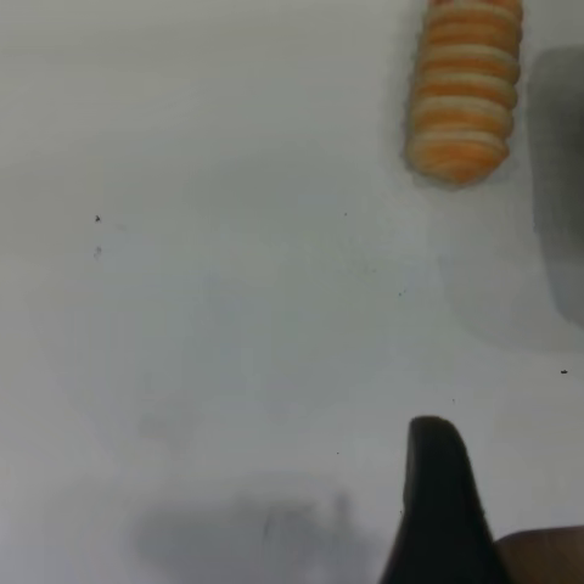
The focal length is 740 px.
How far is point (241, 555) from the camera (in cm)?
41.8
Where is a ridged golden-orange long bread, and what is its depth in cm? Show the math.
Pixel: (464, 96)
Endpoints: (414, 84), (516, 94)
Size in pixels = sqrt((516 - 414)^2 + (94 - 84)^2) = 102 px
Physical size ≈ 6.1 cm
Depth = focal length * physical size / size in pixels = 740 * 6.1 / 102 = 44.3 cm
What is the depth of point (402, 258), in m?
0.46
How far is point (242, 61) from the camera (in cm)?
49.4
